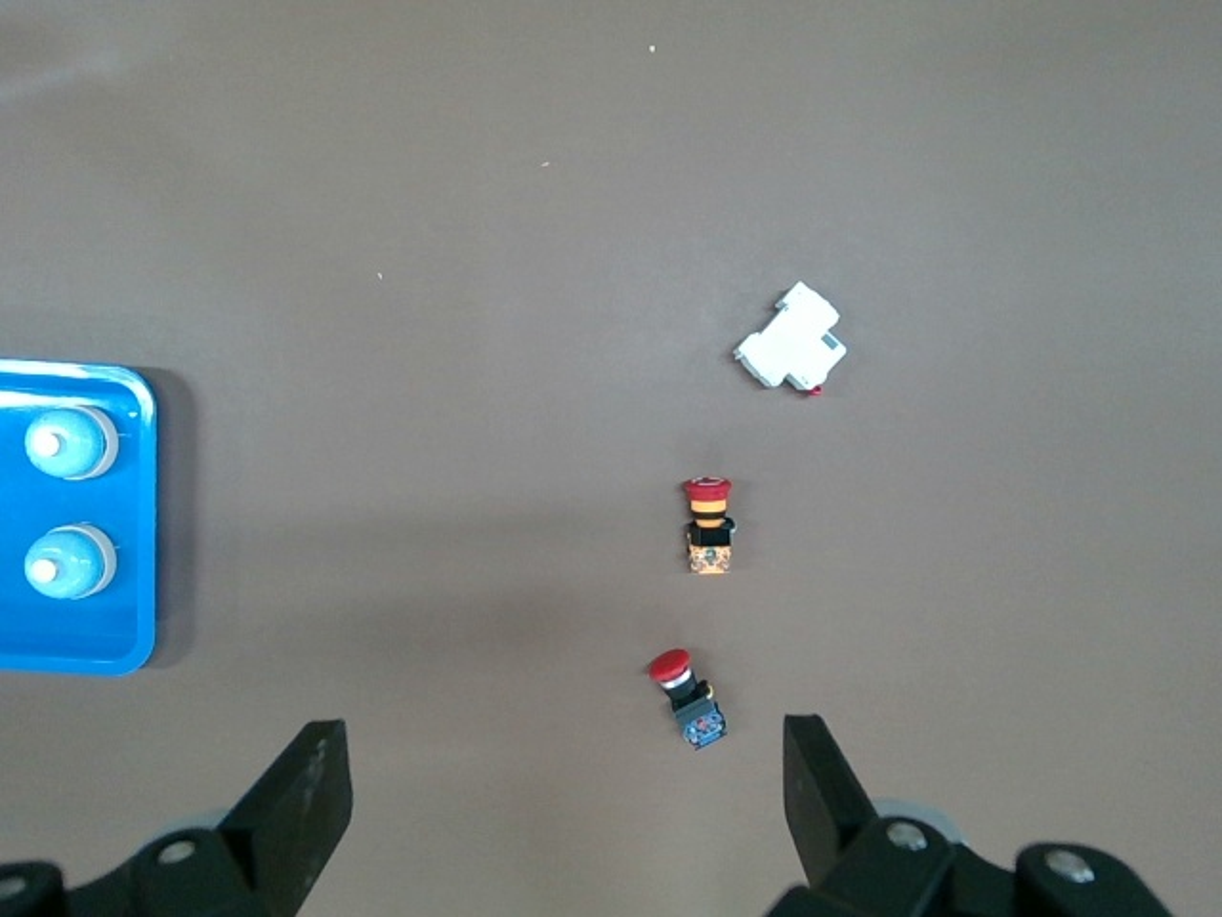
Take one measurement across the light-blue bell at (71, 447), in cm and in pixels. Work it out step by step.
True size ≈ 6.1 cm
Opposite edges: (71, 407), (71, 480)
Apparent size = 480 − 407 = 73 px
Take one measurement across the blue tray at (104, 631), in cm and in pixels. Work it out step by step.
True size ≈ 26.6 cm
Opposite edges: (78, 365), (78, 673)
Apparent size = 673 − 365 = 308 px
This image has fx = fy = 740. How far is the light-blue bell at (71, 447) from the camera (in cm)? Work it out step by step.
Depth = focal length × true size ÷ apparent size = 740 × 6.1 ÷ 73 = 61.8 cm
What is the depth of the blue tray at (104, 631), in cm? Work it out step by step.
Depth = focal length × true size ÷ apparent size = 740 × 26.6 ÷ 308 = 63.9 cm
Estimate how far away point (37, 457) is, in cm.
60.0
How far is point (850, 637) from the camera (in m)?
0.642
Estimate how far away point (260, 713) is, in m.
0.658
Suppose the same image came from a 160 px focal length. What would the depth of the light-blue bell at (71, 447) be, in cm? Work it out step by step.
Depth = focal length × true size ÷ apparent size = 160 × 6.1 ÷ 73 = 13.4 cm
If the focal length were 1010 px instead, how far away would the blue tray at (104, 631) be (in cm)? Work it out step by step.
Depth = focal length × true size ÷ apparent size = 1010 × 26.6 ÷ 308 = 87.2 cm
